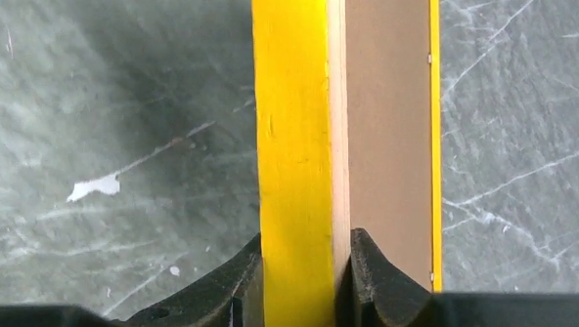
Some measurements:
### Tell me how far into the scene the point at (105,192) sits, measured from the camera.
31.2cm.

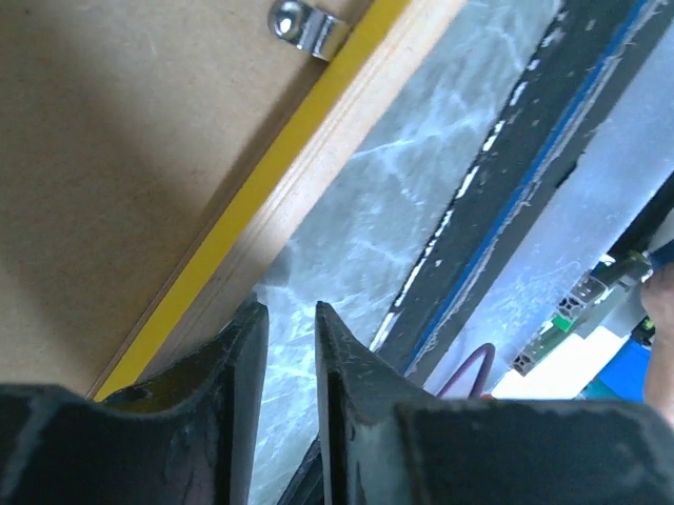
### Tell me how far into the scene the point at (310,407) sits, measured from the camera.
24.7cm.

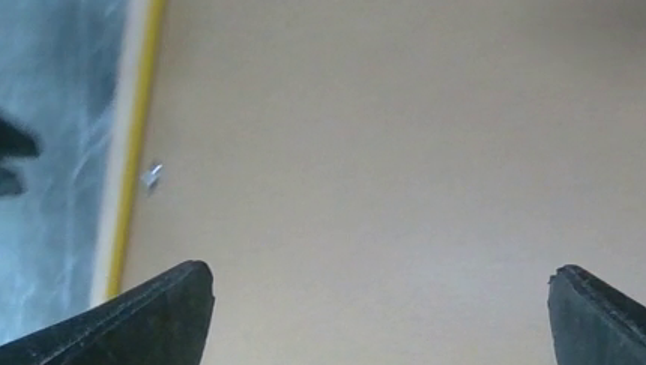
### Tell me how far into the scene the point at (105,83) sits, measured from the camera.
39.7cm.

